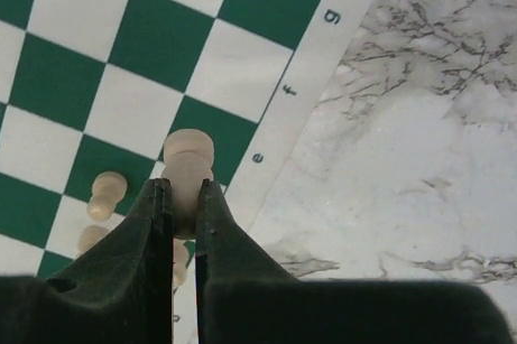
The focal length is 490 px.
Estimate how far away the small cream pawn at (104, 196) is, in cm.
23.1
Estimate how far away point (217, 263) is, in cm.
8.2
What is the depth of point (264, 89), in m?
0.22
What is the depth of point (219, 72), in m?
0.22
